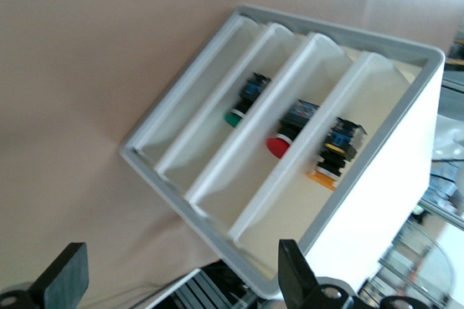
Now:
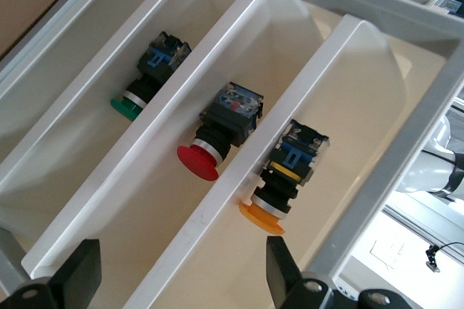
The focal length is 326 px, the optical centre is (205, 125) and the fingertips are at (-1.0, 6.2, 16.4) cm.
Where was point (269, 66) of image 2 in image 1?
[325, 88]
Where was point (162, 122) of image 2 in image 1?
[256, 125]
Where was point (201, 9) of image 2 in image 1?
[277, 57]
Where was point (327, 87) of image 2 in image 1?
[361, 97]
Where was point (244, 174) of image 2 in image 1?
[302, 146]
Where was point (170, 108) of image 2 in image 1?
[260, 116]
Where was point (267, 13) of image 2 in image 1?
[319, 55]
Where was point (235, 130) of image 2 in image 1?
[301, 126]
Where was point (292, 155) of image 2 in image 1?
[338, 138]
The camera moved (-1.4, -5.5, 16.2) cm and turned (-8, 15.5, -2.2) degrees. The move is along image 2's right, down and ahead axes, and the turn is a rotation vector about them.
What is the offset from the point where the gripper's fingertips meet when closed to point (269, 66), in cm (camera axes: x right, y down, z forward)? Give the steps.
Same point in image 1: (325, 88)
Lens distortion: small
Without the rotation = (325, 88) rotated by (8, -15.5, 2.2) degrees = (236, 47)
Parallax in x = 236 - 269 = -33 px
Pixels from centre = 236 - 205 = 31 px
Depth = (focal length · move right - pixels from centre · move ahead) / parallax = (326 · (-1.4) - 31 · 16.2) / (-33) = (-456.4 - 502.2) / (-33) = -958.6 / (-33) = 29.0 cm
Right of the camera = (x - centre x) · depth / focal length = (269 - 205) · 29.0 / 326 = 5.7 cm
Down from the camera = (y - centre y) · depth / focal length = (66 - 125) · 29.0 / 326 = -5.2 cm
Offset = (right, down, depth) - fingertips = (5.7, -5.2, 29.0) - (-1.0, 6.2, 16.4) = (6.7, -11.4, 12.6) cm
Between the fingers? no
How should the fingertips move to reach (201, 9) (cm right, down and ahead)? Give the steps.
Same point in image 1: (277, 57)
Lens distortion: small
Without the rotation = (277, 57) rotated by (8, -15.5, 2.2) degrees = (192, 11)
Parallax in x = 192 - 201 = -9 px, too small to triangulate
Depth by eye ≈ 28.6 cm
Right of the camera = (x - centre x) · depth / focal length = (201 - 205) · 28.6 / 326 = -0.4 cm
Down from the camera = (y - centre y) · depth / focal length = (9 - 125) · 28.6 / 326 = -10.2 cm
Offset = (right, down, depth) - fingertips = (-0.4, -10.2, 28.6) - (-1.0, 6.2, 16.4) = (0.6, -16.4, 12.2) cm
Between the fingers? no
